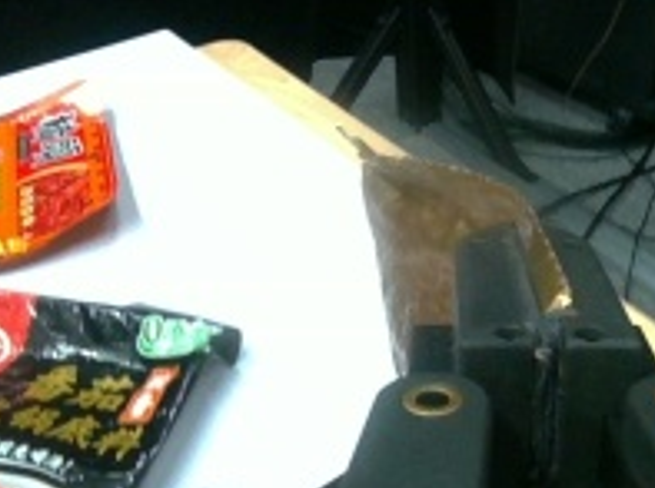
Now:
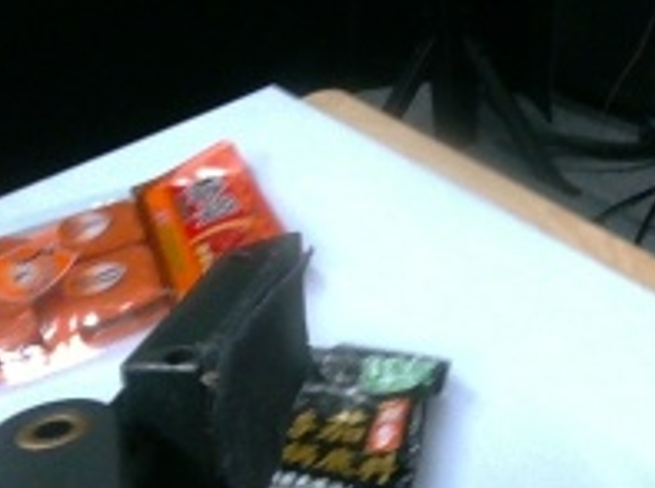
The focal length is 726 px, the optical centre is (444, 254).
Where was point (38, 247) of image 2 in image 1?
out of view
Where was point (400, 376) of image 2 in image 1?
[180, 341]
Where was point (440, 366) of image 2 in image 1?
[228, 334]
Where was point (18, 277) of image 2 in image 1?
out of view
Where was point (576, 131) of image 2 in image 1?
[542, 116]
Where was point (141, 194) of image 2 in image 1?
out of view
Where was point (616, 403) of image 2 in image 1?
hidden
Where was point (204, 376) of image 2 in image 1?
on the gripper
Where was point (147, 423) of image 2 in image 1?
on the gripper
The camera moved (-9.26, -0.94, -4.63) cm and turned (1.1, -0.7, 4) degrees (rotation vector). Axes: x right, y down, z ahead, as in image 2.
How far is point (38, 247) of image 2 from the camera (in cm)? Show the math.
Match in image 1: out of view, so can't triangulate
Depth ≈ 50.0 cm
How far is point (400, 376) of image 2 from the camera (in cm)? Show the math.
Match in image 1: (180, 341)
Lens distortion: small
Corrected for the turn = (180, 341) rotated by (-1.1, 0.7, -4) degrees = (196, 373)
Disparity in x = 196 - 400 = -204 px
Pixels from centre = 196 - 444 = -248 px
Depth = (focal length × move right - pixels from centre × move ahead) / disparity = (726 × (-9.26) - (-248) × (-4.63)) / (-204) = (-6722.76 - 1148.24) / (-204) = -7871 / (-204) = 38.6 cm
